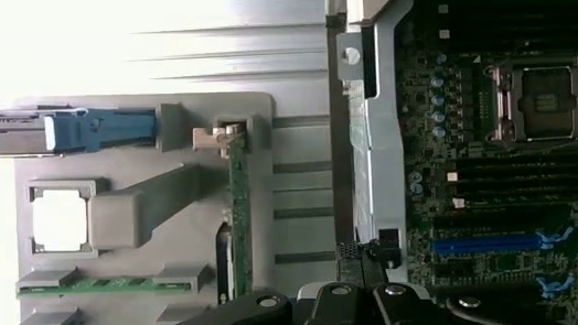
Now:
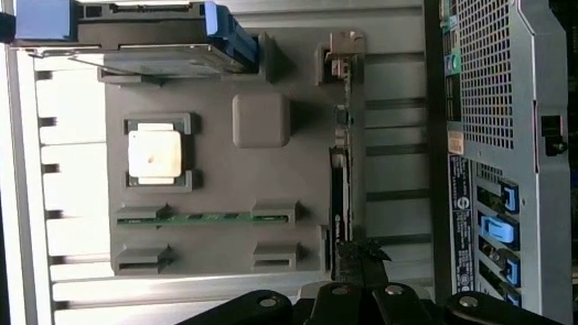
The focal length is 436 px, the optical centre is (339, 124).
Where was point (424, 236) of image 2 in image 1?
hidden
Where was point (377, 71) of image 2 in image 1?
[287, 134]
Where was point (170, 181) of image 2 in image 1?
[76, 247]
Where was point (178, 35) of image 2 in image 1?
[25, 146]
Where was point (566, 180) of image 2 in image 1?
hidden
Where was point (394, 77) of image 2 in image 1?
[306, 140]
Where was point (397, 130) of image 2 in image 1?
[306, 194]
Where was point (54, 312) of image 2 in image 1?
out of view
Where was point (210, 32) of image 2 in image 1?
[49, 147]
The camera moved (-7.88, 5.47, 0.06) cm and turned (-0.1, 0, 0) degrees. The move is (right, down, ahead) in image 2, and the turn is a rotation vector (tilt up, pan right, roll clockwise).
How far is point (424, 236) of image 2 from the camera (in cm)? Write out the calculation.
Match in image 1: hidden, so can't triangulate
Estimated depth ≈ 38.0 cm
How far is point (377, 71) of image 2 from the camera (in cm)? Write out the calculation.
Match in image 1: (287, 134)
Lens distortion: small
Without the rotation = (287, 134) rotated by (0.1, 0, 0) degrees = (287, 133)
Parallax in x = 287 - 377 = -90 px
Pixels from centre = 287 - 339 = -52 px
Depth = (focal length * move right - pixels from centre * move ahead) / parallax = (436 * (-7.88) - (-52) * 0.06) / (-90) = (-3435.68 - (-3.12)) / (-90) = -3432.56 / (-90) = 38.1 cm
